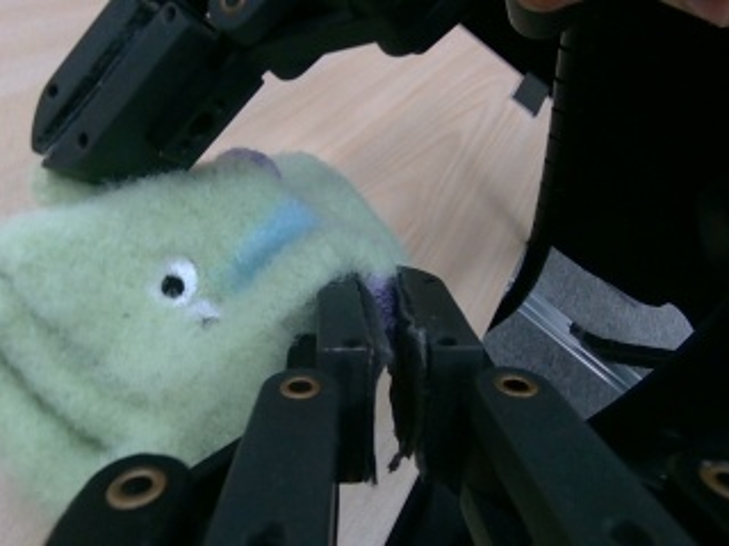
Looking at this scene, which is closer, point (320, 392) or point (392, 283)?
point (320, 392)

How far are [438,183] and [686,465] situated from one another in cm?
20.3

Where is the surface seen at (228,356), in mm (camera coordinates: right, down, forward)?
(-24, 14, 84)

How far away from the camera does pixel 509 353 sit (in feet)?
3.784

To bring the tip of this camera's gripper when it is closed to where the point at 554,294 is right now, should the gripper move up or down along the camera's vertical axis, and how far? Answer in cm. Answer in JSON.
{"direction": "down", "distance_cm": 5.0}

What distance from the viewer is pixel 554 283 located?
137.1 centimetres

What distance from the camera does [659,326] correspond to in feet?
4.896

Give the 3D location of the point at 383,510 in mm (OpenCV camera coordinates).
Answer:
(6, 73, 152)

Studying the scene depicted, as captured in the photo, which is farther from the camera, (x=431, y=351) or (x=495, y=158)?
(x=495, y=158)

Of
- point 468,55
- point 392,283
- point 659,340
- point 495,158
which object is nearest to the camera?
point 392,283

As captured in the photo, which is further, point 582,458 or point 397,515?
point 397,515

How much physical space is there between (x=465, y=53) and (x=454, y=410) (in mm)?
318

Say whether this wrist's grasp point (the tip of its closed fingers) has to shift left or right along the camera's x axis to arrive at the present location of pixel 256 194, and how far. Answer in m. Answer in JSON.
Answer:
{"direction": "left", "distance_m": 0.024}

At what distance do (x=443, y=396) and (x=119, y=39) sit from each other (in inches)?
3.24

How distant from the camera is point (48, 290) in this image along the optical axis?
72 millimetres

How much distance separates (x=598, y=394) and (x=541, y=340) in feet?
0.591

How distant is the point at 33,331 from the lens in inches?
2.84

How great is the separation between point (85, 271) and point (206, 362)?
24mm

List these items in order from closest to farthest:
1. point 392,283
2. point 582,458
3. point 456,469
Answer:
point 582,458
point 456,469
point 392,283

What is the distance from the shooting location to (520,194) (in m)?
0.279

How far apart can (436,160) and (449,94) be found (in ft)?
0.216

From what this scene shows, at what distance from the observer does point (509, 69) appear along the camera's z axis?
357 millimetres

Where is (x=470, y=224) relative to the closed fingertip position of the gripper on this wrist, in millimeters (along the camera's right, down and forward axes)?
(48, -32, 131)

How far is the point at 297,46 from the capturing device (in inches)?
3.37

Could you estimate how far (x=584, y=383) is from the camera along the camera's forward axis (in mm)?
1205

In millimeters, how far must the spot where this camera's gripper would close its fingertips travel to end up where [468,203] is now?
154

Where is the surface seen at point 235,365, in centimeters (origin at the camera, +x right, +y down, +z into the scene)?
(-2.2, 1.6, 8.4)
